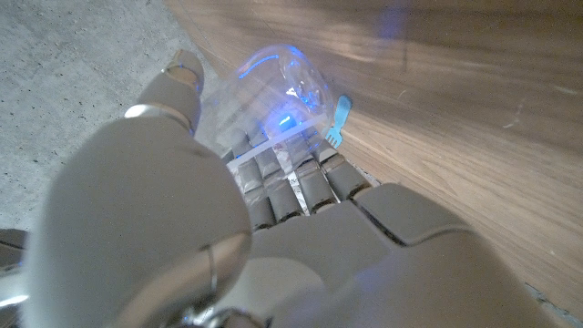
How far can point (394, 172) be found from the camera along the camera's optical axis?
0.230 meters

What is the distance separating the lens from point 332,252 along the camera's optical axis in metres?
0.062

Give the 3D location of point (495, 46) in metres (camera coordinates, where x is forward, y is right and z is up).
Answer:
(0.086, 0.088, 0.047)

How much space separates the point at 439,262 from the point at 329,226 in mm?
31

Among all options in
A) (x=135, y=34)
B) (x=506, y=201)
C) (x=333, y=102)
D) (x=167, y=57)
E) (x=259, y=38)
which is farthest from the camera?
(x=167, y=57)

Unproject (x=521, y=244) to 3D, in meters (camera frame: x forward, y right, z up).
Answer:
(0.155, 0.177, -0.053)

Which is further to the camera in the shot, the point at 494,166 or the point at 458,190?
the point at 458,190

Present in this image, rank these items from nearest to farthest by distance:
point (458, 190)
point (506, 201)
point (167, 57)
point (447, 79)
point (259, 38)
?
point (447, 79)
point (506, 201)
point (458, 190)
point (259, 38)
point (167, 57)

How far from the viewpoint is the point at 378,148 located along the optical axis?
8.68 inches

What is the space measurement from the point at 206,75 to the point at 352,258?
85.8 centimetres

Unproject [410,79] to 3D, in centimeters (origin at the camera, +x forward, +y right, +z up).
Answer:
(12.9, 7.8, 5.2)

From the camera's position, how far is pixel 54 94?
574 mm

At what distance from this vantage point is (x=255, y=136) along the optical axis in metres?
0.131

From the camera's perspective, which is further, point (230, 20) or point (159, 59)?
point (159, 59)

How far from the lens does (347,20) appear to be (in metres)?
0.136

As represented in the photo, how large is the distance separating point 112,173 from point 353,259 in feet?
0.221

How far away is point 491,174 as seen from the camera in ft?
0.433

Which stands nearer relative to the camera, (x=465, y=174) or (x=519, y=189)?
(x=519, y=189)

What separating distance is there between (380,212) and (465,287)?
0.026 meters

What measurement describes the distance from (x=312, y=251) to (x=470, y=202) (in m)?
0.174

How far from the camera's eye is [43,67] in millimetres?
540

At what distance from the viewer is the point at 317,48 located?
182mm

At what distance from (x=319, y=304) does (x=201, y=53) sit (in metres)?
0.825
